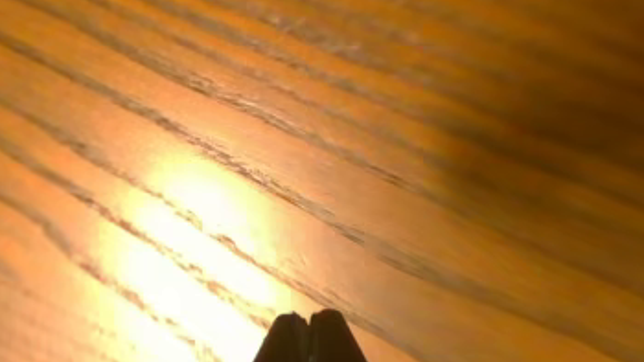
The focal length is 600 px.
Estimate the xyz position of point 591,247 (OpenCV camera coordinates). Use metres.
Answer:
(0.055, 0.013, 0.124)

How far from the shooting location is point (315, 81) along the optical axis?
5.05 inches

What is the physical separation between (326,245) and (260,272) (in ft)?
0.06

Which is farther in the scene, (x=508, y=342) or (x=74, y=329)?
(x=74, y=329)

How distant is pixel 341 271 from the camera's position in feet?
0.46

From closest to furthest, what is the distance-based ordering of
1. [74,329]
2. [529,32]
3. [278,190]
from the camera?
[529,32]
[278,190]
[74,329]

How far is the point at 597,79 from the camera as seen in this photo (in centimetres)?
11.6

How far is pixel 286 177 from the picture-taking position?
0.446 feet

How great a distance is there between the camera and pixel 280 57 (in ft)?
0.42

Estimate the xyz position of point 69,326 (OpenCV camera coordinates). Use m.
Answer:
(-0.069, 0.039, 0.163)

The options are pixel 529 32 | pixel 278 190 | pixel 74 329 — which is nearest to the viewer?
pixel 529 32

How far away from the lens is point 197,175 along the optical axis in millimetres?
141

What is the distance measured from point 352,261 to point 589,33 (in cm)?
6.8

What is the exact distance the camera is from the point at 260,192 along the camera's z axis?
0.14 metres

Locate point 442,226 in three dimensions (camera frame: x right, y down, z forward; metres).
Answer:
(0.026, 0.010, 0.131)

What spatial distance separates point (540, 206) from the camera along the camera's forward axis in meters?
0.12

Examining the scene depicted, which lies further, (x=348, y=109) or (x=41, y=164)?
(x=41, y=164)

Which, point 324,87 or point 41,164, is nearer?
point 324,87

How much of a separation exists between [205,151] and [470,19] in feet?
0.22

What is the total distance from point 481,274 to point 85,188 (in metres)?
0.10

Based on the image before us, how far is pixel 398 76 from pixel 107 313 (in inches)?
3.87

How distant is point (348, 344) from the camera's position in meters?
0.08

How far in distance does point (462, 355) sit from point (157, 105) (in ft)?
0.30
